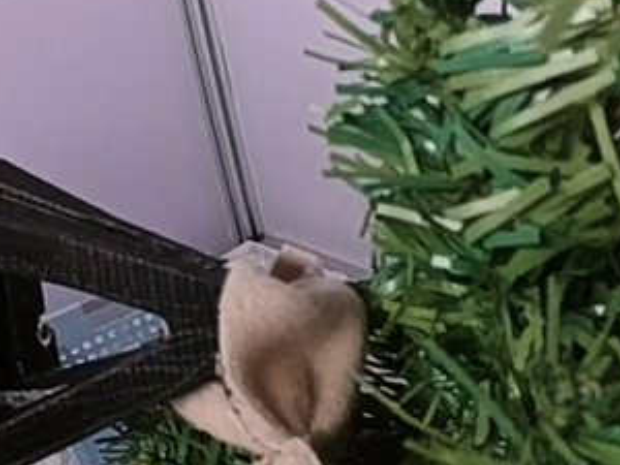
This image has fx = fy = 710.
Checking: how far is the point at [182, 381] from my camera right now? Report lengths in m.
0.123 m
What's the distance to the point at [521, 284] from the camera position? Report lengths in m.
0.087 m
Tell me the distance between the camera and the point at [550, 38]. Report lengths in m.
0.078 m
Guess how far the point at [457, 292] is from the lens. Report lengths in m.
0.095 m
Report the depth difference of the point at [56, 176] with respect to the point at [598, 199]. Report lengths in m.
0.708 m
